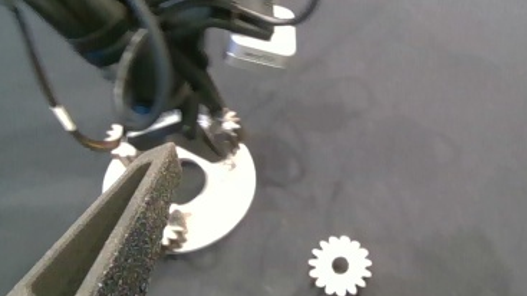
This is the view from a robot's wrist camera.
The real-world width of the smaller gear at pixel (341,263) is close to 2.0 inches.
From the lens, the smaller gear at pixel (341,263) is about 15.9 inches away.
